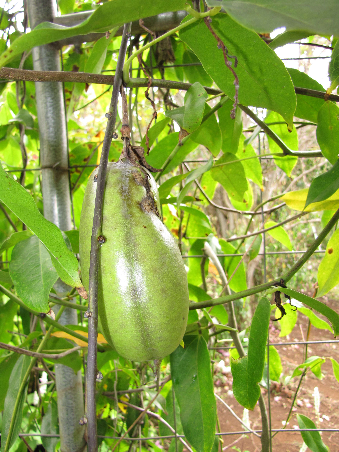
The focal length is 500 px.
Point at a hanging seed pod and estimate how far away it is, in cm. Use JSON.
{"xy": [135, 264], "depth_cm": 28.8}
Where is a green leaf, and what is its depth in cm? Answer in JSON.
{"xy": [249, 67], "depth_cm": 31.1}
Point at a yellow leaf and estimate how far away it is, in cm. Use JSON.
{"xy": [77, 340], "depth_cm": 42.5}
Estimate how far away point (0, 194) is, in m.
0.271
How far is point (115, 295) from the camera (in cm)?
28.8
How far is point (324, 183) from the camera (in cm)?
36.6
